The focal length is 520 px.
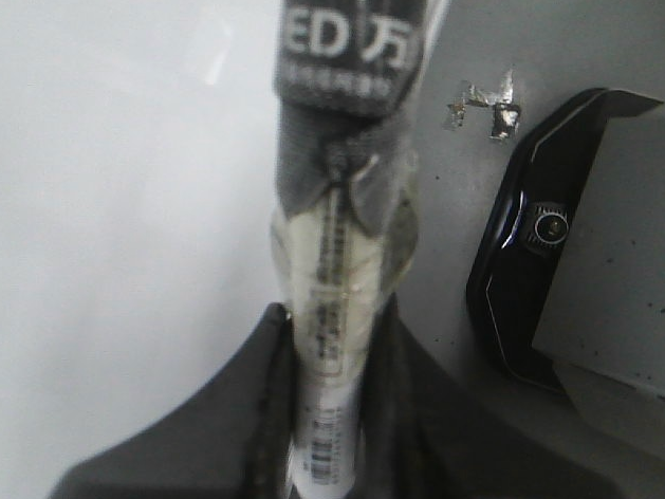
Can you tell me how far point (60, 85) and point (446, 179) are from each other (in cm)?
94.8

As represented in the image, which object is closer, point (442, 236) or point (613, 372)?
point (613, 372)

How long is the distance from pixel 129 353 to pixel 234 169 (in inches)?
3.94

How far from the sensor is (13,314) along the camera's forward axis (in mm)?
204

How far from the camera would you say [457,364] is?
3.500 ft

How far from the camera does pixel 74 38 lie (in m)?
0.188

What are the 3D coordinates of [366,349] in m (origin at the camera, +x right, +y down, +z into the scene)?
(0.006, 0.018, 0.097)

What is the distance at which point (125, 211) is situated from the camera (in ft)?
0.732

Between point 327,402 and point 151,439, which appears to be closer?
point 151,439

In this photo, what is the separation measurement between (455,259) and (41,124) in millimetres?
953

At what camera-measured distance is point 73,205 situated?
0.680 feet

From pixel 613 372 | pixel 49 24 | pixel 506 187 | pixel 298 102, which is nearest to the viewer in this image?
pixel 298 102

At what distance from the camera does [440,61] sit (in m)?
1.071

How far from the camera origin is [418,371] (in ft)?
0.293

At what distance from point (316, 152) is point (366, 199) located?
0.40 inches

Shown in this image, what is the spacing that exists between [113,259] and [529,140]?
3.101 feet

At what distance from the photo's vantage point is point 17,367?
0.696 ft

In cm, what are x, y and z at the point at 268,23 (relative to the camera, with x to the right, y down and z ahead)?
(-3.1, -10.8, 24.5)

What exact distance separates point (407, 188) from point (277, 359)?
0.039 metres

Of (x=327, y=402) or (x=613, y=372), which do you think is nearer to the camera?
(x=327, y=402)

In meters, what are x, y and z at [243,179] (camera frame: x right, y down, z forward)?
(-0.045, -0.036, 0.263)

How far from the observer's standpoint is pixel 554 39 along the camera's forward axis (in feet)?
3.418

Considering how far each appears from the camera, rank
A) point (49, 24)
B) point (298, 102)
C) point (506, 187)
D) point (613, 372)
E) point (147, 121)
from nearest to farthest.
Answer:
1. point (298, 102)
2. point (49, 24)
3. point (147, 121)
4. point (613, 372)
5. point (506, 187)
